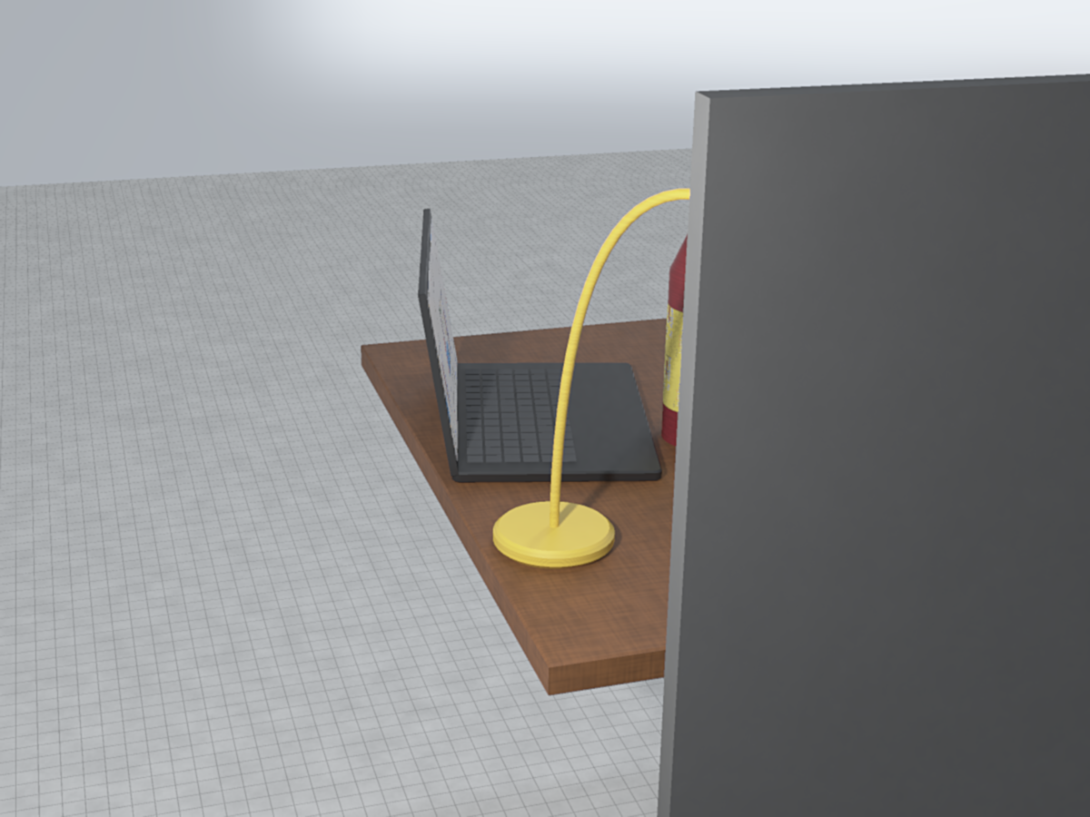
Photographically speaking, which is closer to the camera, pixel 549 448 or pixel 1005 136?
pixel 1005 136

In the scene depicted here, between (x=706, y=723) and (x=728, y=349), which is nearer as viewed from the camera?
(x=728, y=349)

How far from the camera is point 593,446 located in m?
1.629

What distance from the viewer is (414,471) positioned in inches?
133.30

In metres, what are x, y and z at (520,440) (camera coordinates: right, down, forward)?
(-0.026, 0.034, 1.639)

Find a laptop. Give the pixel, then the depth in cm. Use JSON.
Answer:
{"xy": [522, 407], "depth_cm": 172.3}

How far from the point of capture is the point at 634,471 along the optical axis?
5.164 ft

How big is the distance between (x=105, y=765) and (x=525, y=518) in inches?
47.66

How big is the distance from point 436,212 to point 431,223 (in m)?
3.635

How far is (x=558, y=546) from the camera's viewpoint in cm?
140.6

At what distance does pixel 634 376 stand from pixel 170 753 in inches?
41.86

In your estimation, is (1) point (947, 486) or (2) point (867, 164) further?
(1) point (947, 486)

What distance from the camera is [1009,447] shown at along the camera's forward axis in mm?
953

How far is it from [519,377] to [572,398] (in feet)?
0.280

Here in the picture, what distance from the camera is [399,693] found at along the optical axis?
2.578m

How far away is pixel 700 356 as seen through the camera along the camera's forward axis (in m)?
0.865

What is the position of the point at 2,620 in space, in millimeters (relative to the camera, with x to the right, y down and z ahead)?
(-961, 376, 2773)

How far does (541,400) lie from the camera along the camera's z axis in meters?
1.741
